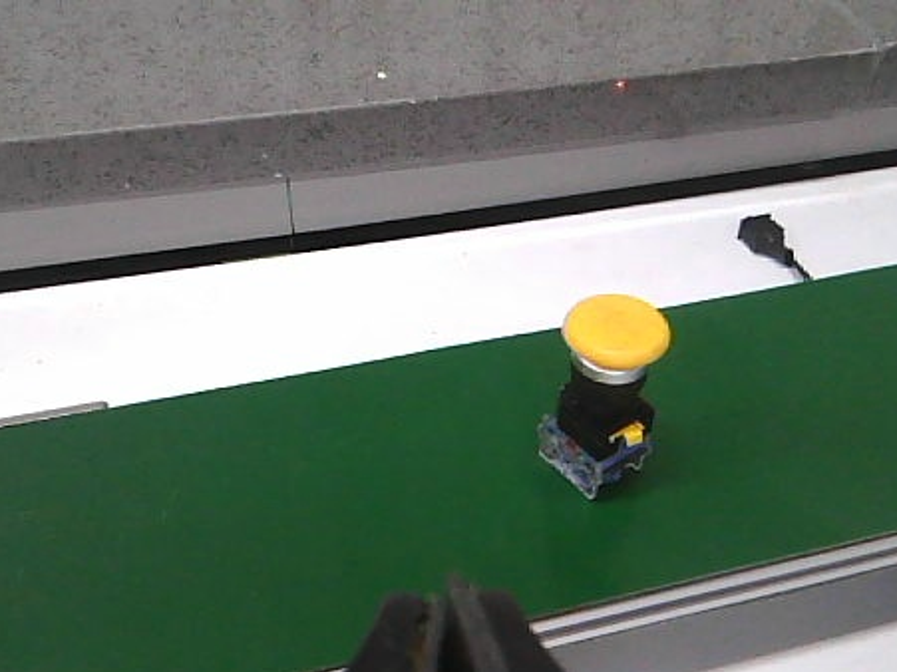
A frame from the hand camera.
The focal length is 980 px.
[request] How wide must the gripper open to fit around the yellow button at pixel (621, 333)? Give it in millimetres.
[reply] ~36mm
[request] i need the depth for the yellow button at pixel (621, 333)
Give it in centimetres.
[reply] ~33.7cm
